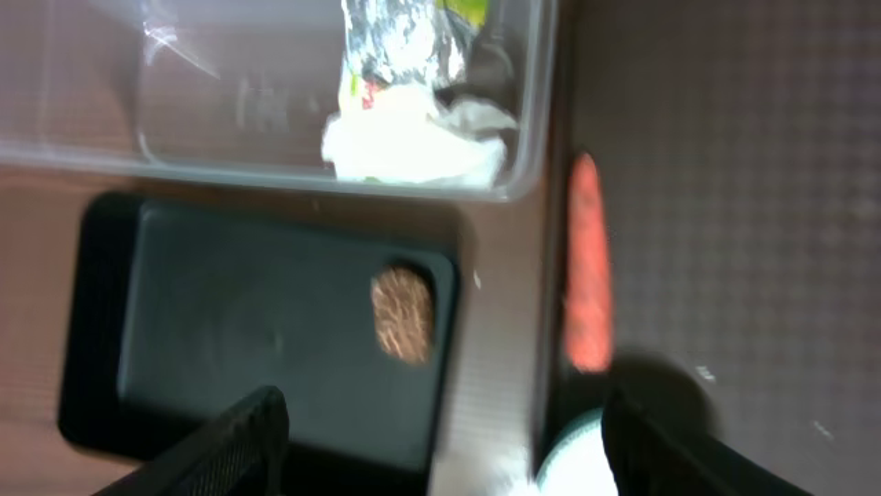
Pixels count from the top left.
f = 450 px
Q1. farther from camera: the black tray or the orange carrot?
A1. black tray

Q2. Can u tell how long the orange carrot is
Measure in cm. Digits only.
A2. 13.6

Q3. need width of the orange carrot
Measure in cm. Digits only.
A3. 2.4

